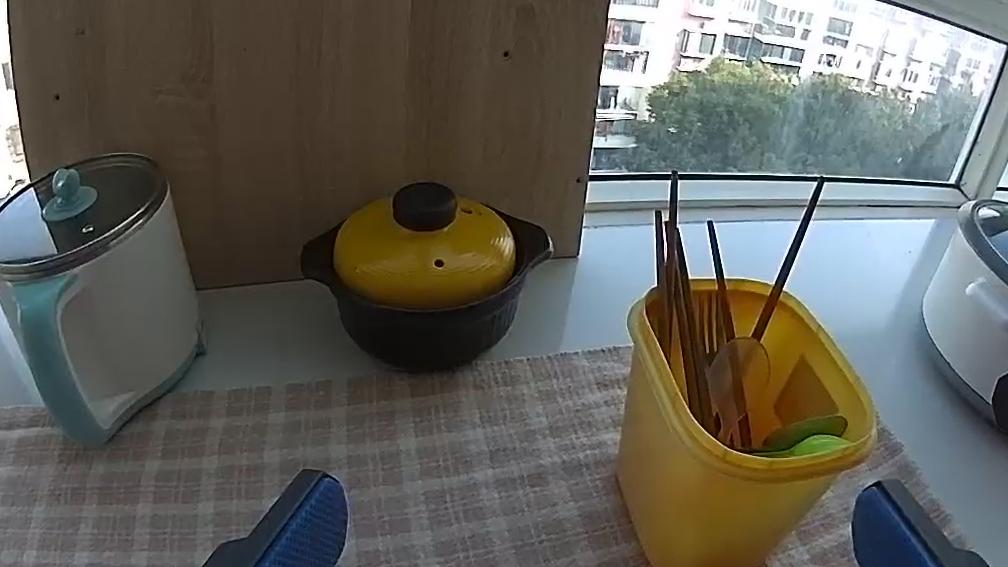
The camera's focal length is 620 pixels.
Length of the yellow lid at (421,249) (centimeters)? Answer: 14.1 cm end to end.
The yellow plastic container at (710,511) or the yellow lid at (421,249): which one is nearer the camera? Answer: The yellow plastic container is in front.
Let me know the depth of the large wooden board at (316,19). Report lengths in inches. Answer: The depth is 16.6 in.
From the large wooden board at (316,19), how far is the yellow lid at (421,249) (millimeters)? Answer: Straight line: 213 mm.
